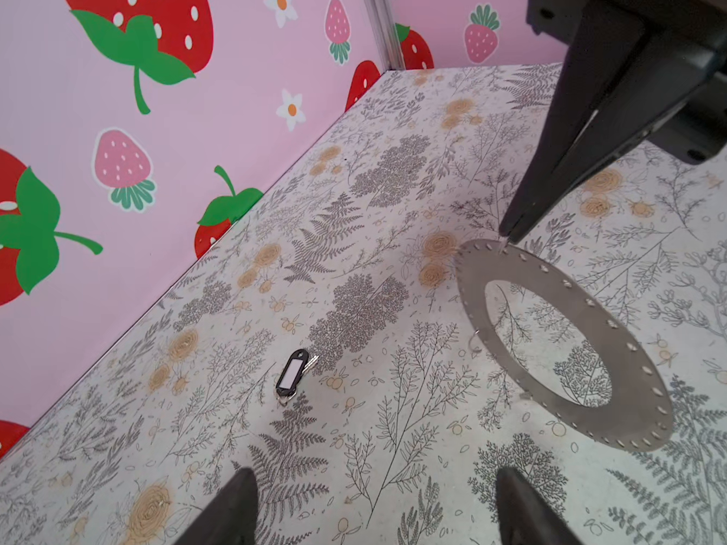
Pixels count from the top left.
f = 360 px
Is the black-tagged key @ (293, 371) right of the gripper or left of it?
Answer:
Left.
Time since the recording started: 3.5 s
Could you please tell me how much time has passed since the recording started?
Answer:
It has been 3.5 seconds since the recording started.
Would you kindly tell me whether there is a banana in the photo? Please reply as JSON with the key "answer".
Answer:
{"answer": "no"}
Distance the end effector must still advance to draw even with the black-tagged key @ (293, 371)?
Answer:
225 millimeters.
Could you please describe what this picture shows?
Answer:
A dark gripper is above a pale surface printed with ferns and flowers, with a grey ring-shaped blade and a small black-framed tag nearby, beside a pink strawberry-patterned backdrop.
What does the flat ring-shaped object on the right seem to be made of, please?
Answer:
It seems to be made of grey metal.
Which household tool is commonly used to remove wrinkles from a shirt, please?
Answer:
A clothes iron
